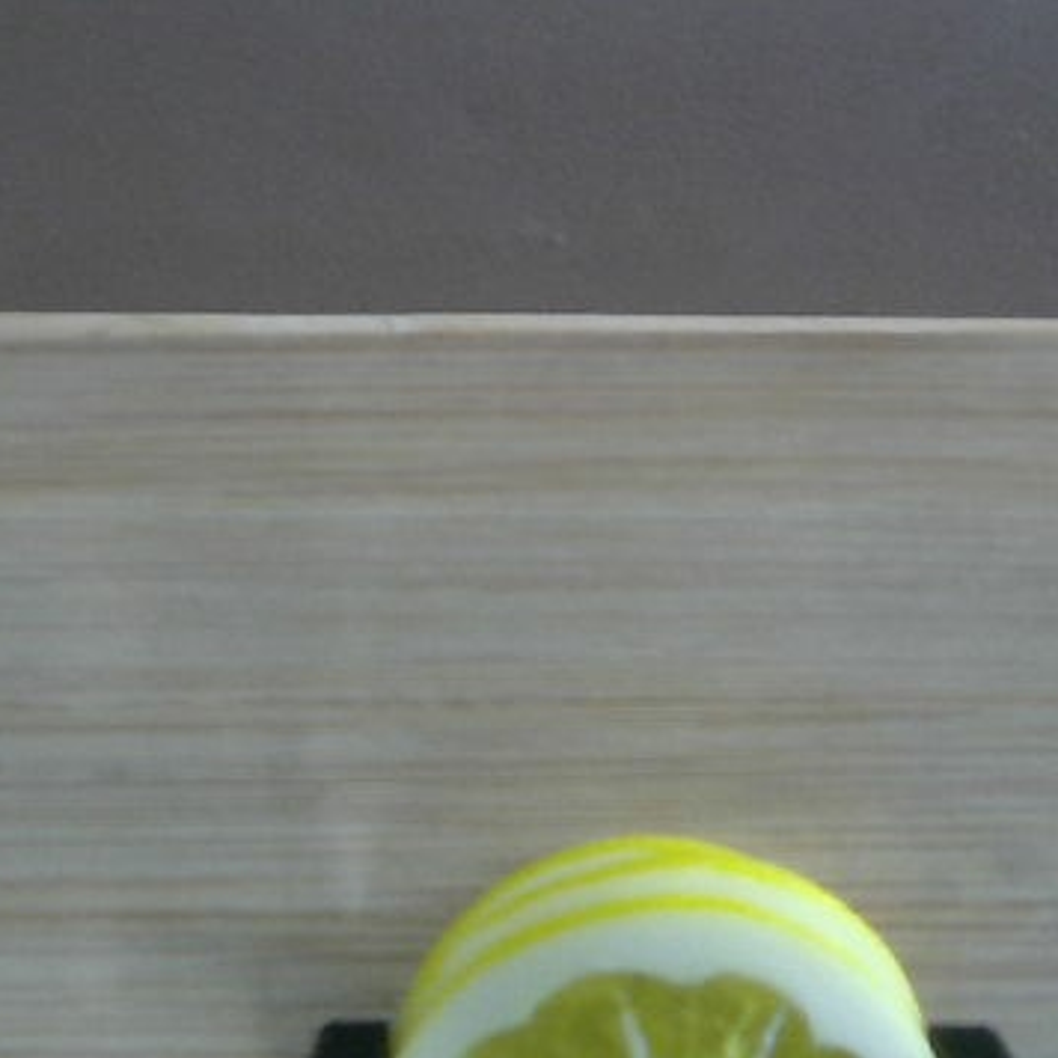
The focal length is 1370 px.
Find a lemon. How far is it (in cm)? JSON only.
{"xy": [658, 955], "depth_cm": 12.8}
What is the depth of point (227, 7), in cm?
17.0
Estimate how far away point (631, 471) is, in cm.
15.3
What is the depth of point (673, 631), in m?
0.153
